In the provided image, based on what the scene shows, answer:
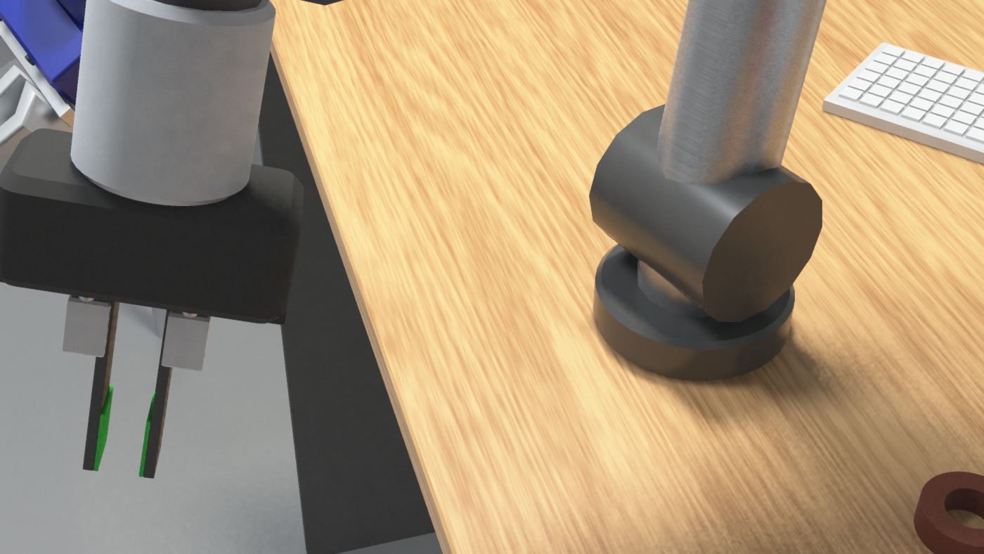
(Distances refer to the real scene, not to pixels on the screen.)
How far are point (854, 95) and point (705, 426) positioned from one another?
43.2 cm

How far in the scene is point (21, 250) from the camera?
43.5cm

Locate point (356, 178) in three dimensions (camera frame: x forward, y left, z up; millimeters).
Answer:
(1103, 110, 80)

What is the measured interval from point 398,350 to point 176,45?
1.781 ft

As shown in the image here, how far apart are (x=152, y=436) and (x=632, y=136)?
487 millimetres

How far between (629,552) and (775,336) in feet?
0.66

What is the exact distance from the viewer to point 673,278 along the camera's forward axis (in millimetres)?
879

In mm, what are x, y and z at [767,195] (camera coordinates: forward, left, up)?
(840, -171, 51)

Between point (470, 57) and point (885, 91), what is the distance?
37.5 cm

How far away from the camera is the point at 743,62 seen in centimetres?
80.6

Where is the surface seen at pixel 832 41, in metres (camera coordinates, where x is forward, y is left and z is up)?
(1.294, -0.325, 0.225)

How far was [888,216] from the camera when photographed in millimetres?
1068

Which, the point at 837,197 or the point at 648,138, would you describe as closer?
the point at 648,138

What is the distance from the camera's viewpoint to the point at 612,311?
0.92 metres

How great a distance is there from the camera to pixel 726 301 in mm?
875

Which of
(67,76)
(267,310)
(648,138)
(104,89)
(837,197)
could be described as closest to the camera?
(104,89)

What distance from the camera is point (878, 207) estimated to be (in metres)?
1.08

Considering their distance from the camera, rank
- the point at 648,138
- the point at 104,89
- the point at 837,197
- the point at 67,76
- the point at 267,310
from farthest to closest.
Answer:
the point at 837,197
the point at 648,138
the point at 67,76
the point at 267,310
the point at 104,89

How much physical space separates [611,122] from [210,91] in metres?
0.78

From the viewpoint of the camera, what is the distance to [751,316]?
2.997 ft

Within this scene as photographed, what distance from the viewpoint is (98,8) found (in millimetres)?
412

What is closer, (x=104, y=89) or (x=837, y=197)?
(x=104, y=89)
